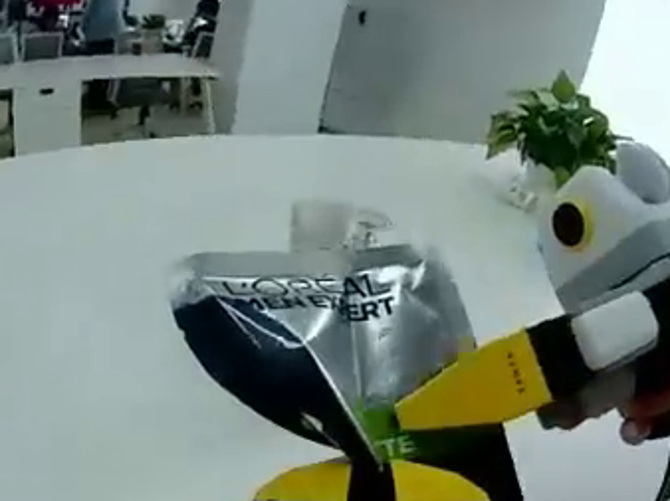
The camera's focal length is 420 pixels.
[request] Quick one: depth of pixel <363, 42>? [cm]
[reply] 333.7 centimetres, roughly.
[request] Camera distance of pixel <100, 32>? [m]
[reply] Approximately 3.040 metres.
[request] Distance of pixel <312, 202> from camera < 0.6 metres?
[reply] Yep
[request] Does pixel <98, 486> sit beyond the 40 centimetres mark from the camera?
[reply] Nope
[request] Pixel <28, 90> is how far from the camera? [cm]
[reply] 154.5 centimetres or so.
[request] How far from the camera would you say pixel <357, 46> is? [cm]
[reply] Close to 338.8 centimetres.
